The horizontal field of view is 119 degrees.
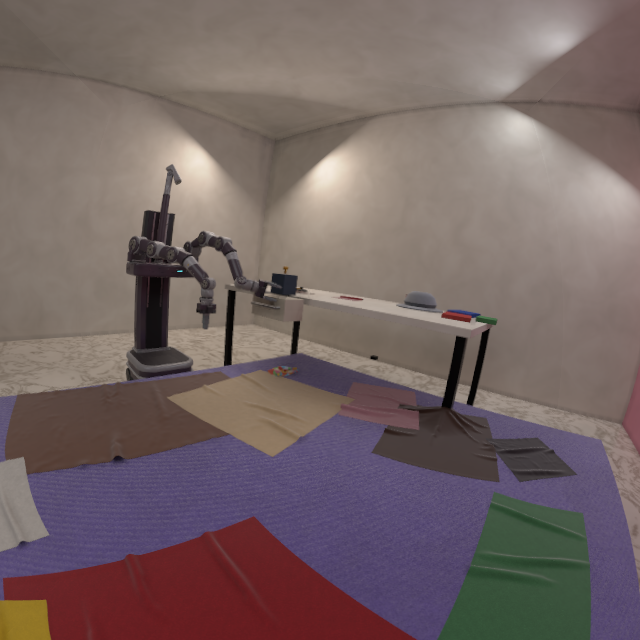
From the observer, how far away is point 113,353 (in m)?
2.427

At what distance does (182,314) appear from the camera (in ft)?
12.302

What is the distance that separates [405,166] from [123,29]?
319.3cm

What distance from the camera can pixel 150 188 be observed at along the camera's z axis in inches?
120.15

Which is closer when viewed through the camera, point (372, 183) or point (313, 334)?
point (372, 183)

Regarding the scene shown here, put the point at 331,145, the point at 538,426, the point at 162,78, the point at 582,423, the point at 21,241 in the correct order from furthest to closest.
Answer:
the point at 331,145, the point at 162,78, the point at 21,241, the point at 582,423, the point at 538,426

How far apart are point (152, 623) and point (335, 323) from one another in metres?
3.498

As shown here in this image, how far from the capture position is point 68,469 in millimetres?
630

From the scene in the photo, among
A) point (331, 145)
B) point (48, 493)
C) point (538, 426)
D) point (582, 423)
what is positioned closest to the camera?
point (48, 493)

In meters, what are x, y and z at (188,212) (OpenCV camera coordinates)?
(-1.668, -1.364, 3.523)

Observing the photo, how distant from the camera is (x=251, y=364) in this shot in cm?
194.2

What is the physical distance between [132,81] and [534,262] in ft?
15.042

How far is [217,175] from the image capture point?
12.165ft

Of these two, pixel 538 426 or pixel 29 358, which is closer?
pixel 538 426

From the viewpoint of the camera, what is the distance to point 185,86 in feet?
8.518

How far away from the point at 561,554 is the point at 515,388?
7.480ft

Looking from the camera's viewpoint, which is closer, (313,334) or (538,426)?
(538,426)

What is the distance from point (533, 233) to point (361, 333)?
2129 mm

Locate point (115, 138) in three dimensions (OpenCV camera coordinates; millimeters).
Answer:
(-2308, -2048, 2532)

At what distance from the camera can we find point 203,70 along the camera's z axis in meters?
2.318

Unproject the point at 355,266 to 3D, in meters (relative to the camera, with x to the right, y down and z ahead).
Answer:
(0.408, -0.616, 3.509)

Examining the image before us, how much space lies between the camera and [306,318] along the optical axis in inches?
158.31

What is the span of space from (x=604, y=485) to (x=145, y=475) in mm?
1630
